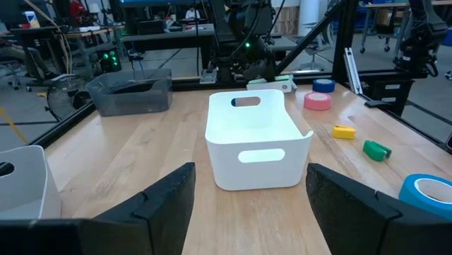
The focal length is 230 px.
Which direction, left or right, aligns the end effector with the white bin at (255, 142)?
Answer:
right
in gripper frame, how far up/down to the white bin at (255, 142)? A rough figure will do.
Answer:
down by 5cm
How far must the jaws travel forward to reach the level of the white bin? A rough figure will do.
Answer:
16cm
